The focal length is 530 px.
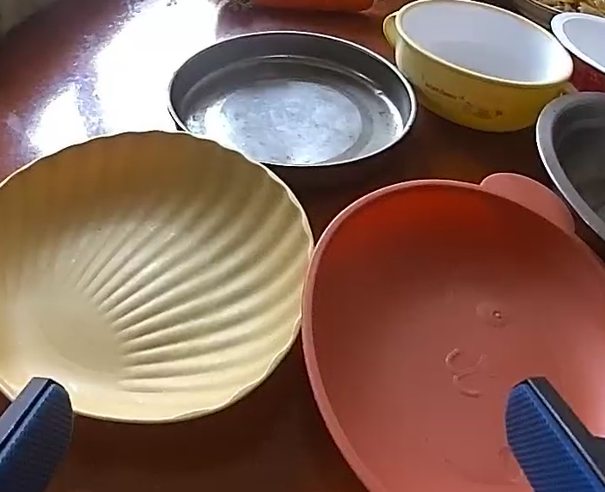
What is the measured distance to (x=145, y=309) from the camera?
201 mm

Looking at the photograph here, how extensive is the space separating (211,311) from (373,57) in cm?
19.7

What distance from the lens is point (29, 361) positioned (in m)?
0.181

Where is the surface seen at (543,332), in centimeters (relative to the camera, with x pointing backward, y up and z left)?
(-20.3, -3.7, -10.1)

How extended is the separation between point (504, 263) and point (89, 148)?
0.650 feet

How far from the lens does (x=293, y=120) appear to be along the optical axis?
0.298 m

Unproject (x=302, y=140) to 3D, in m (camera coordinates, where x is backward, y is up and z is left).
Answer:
(-0.286, 0.058, 0.000)

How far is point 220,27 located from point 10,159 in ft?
0.635

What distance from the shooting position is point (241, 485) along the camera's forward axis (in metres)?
0.166

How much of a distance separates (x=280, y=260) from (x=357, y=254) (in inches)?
1.18

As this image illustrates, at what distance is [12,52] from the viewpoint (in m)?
0.356

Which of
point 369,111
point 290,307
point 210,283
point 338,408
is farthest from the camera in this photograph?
point 369,111

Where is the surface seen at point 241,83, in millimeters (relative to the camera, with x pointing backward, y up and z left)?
(-319, 101, 38)

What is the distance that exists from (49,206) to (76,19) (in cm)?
25.4

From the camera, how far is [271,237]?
21.3 centimetres

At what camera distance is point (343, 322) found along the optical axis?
19.0cm

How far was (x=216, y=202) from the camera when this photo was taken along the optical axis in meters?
0.233

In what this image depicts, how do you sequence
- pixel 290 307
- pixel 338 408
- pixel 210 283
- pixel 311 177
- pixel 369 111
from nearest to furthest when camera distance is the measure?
pixel 338 408, pixel 290 307, pixel 210 283, pixel 311 177, pixel 369 111

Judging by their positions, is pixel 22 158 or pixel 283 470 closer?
pixel 283 470

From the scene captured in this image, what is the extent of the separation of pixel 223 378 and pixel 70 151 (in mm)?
134

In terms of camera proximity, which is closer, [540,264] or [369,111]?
[540,264]

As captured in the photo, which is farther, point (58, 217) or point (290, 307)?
point (58, 217)

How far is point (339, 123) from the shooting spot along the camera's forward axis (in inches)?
11.70
